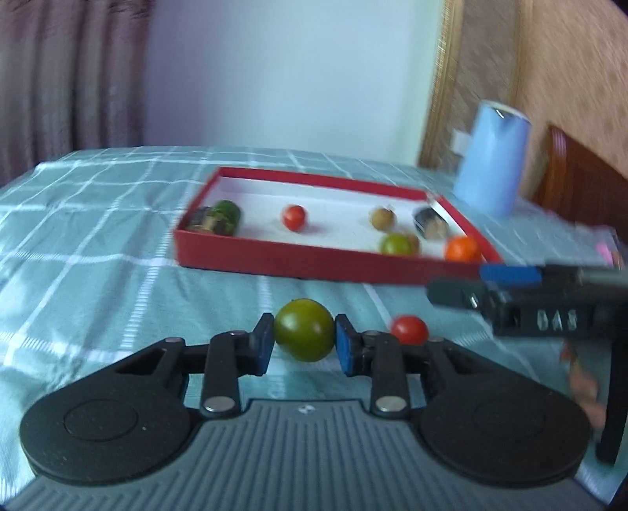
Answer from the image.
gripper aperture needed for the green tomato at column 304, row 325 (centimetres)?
3.2 cm

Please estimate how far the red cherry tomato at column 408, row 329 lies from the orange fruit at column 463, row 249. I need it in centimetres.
13.0 cm

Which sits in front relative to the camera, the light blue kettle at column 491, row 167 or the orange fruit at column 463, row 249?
the orange fruit

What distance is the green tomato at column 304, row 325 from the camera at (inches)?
5.3 in

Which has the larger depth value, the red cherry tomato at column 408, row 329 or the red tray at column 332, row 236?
the red tray

